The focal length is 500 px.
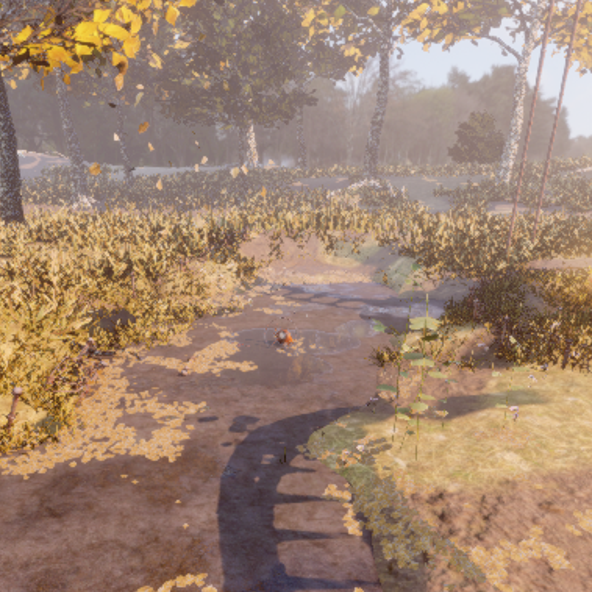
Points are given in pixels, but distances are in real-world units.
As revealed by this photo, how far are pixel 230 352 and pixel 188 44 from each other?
6639 centimetres

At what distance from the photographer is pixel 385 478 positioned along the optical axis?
312 inches

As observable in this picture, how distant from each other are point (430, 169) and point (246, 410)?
56.6m

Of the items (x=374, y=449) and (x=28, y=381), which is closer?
(x=374, y=449)

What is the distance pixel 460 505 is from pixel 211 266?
18.4m

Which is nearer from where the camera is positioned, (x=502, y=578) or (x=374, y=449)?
(x=502, y=578)

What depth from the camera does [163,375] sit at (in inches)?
497

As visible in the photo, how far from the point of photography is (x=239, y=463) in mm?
8611

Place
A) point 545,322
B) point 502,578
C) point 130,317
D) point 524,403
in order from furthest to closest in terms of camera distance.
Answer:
point 130,317 → point 545,322 → point 524,403 → point 502,578

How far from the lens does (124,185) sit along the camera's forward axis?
6205cm

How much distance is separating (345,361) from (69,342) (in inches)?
301

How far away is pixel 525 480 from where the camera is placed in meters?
7.59

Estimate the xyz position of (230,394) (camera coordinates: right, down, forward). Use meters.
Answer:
(-1.58, 2.38, 11.58)

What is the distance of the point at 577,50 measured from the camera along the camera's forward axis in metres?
53.7

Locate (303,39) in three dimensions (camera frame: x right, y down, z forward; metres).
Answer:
(0.53, -27.55, 60.91)

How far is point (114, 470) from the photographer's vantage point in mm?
8204

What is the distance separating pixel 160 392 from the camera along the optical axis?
11.5 m

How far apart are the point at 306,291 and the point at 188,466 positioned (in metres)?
15.1

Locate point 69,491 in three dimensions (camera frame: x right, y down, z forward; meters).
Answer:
(-3.73, 3.20, 7.57)

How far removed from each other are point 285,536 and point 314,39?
61621 millimetres

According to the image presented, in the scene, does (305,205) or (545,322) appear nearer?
(545,322)

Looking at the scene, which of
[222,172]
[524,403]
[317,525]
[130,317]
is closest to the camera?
[317,525]

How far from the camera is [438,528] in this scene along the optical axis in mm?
6501
